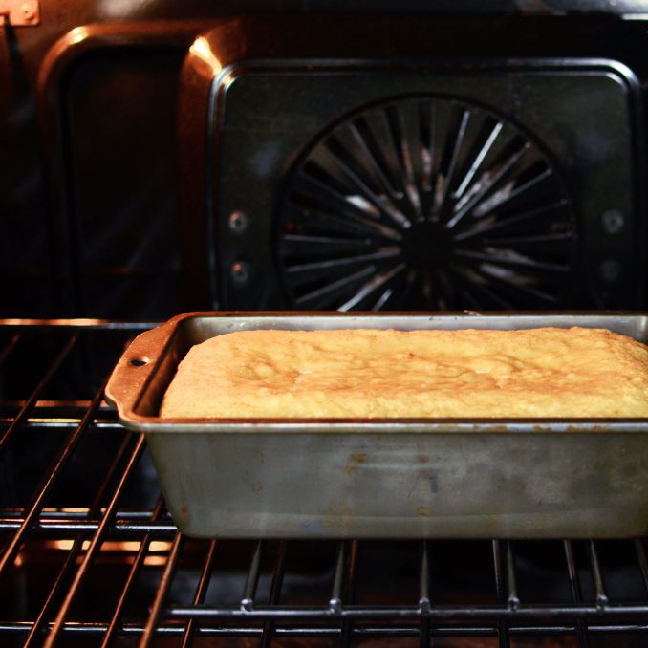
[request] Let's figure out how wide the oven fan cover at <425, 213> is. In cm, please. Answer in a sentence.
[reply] The oven fan cover at <425, 213> is roughly 16.1 centimeters across.
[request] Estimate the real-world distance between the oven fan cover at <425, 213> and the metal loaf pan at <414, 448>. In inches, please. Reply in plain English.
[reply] Straight-line distance, the oven fan cover at <425, 213> to the metal loaf pan at <414, 448>: 8.6 inches.
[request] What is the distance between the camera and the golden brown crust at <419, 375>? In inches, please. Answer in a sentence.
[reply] The distance from the camera to the golden brown crust at <419, 375> is 28.5 inches.
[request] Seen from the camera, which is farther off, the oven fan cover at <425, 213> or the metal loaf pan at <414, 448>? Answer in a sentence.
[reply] Seen from the camera, of the oven fan cover at <425, 213> and the metal loaf pan at <414, 448> the further one is the oven fan cover.
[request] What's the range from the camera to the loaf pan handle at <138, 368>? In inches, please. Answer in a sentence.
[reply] The distance between the lens and the loaf pan handle at <138, 368> is 27.4 inches.
